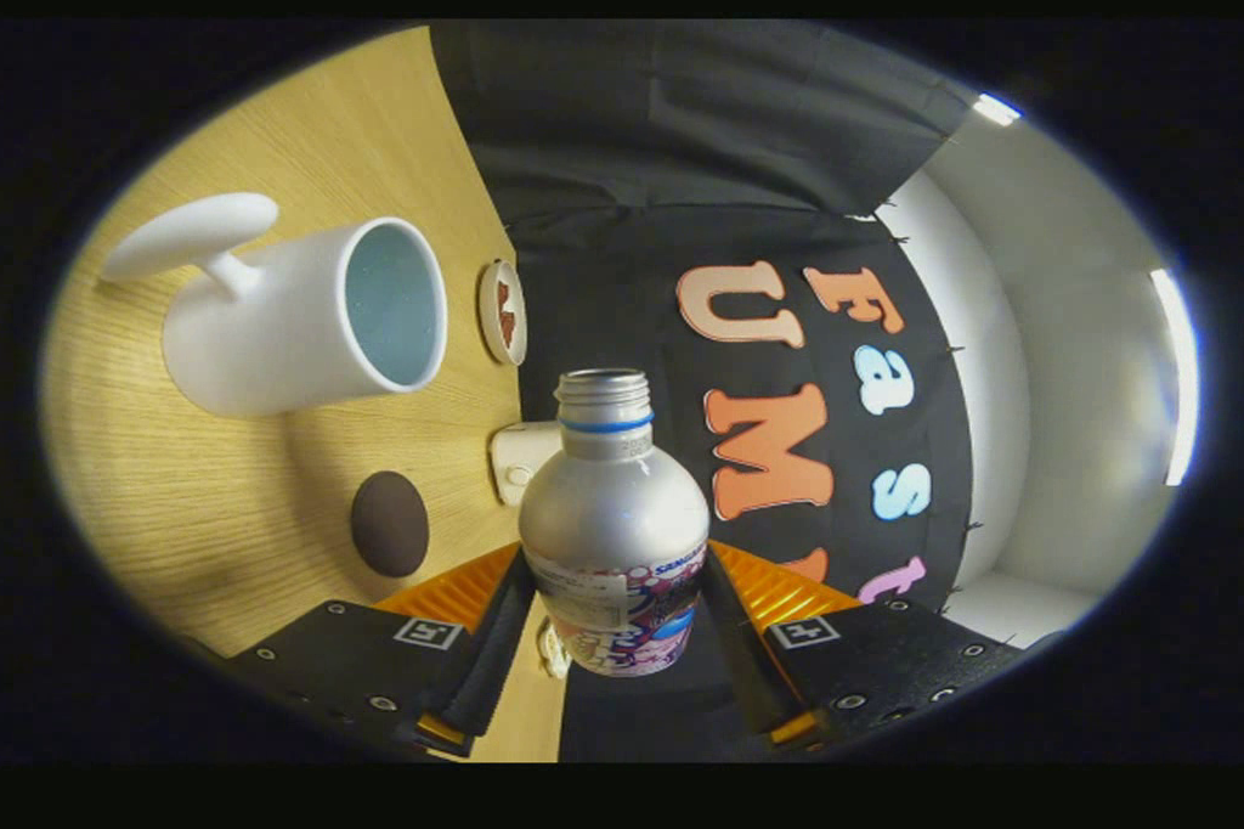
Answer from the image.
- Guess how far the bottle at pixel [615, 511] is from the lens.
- 108 mm
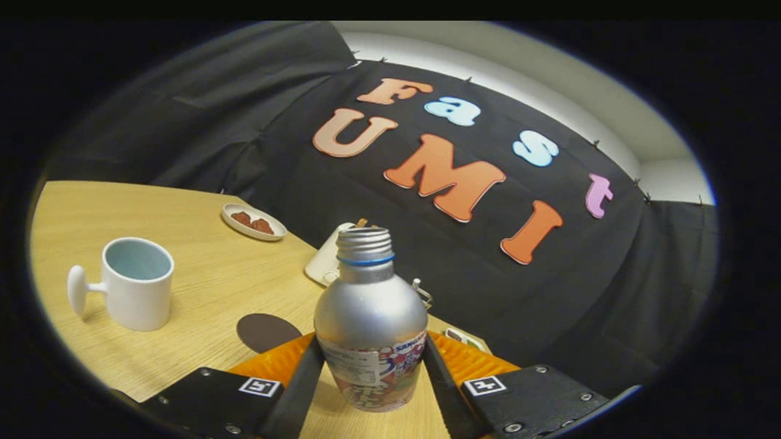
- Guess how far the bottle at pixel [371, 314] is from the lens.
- 107 mm
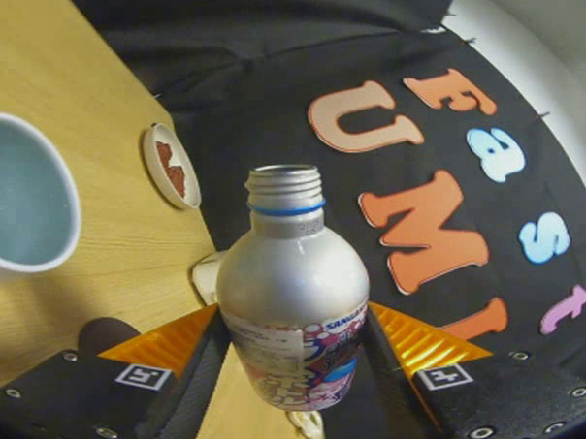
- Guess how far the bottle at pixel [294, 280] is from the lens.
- 107 mm
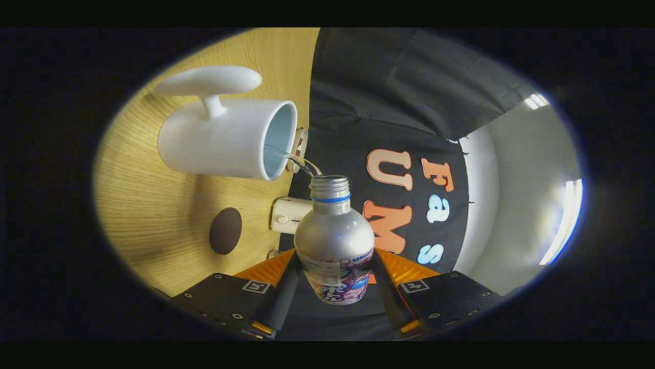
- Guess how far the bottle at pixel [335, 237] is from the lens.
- 108 mm
